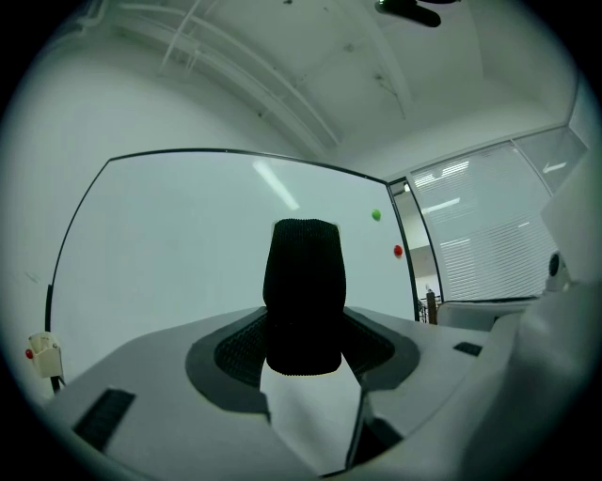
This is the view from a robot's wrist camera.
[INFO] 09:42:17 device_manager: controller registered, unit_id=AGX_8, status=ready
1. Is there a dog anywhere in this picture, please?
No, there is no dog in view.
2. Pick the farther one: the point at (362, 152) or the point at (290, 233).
the point at (362, 152)
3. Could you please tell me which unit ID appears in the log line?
The unit ID in the log line is AGX_8.
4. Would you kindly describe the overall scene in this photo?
This is a fisheye view of an indoor room with pale walls and pipes along the ceiling. A dark, textured object stands upright in the centre, above a light grey surface, with a large black-framed white board behind it. To the right there are a narrow opening and a window with blinds.
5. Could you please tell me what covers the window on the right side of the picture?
White horizontal blinds
